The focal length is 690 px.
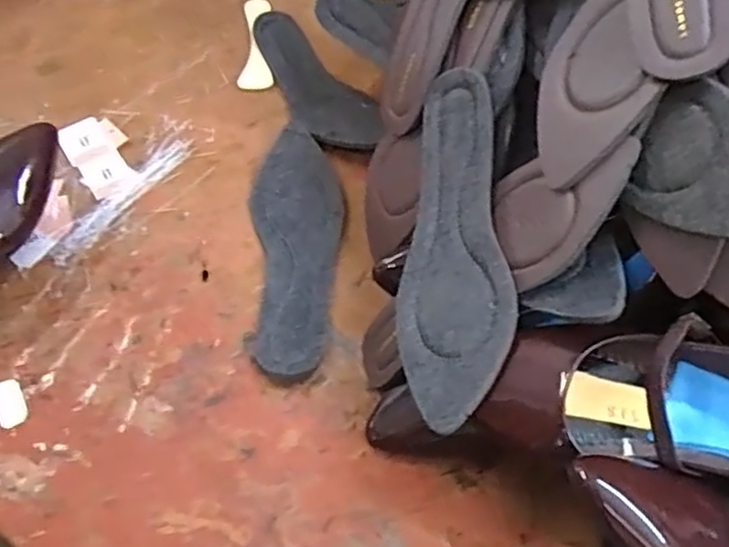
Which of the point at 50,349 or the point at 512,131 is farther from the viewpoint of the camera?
the point at 50,349

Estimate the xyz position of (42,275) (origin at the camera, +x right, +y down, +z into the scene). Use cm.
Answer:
(-28.4, 0.2, 60.5)

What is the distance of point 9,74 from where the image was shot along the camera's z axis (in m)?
0.766

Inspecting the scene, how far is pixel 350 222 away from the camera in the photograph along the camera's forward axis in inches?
24.60

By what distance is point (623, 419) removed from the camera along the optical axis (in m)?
0.430

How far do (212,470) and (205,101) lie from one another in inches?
15.41

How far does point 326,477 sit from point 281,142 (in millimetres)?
330

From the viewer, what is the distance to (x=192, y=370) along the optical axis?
55.1cm

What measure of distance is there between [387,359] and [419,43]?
0.243 m

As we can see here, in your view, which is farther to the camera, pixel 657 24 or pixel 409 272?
pixel 409 272

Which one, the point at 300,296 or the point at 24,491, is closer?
the point at 24,491

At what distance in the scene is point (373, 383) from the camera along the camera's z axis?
0.538 metres

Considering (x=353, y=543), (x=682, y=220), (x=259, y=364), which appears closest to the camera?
(x=682, y=220)

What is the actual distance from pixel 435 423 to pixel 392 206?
0.200 meters

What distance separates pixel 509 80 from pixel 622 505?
0.290 m

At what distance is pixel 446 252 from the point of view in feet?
1.573

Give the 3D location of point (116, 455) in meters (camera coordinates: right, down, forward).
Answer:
(-0.186, 0.136, 0.516)

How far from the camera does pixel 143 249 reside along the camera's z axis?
0.613 metres

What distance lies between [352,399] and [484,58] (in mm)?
274

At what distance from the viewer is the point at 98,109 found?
28.27 inches

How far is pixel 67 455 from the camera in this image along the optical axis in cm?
51.7

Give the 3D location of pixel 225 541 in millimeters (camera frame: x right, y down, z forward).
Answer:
(-98, 189, 484)

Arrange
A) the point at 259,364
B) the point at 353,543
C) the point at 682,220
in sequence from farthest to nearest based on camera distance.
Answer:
the point at 259,364 > the point at 353,543 > the point at 682,220
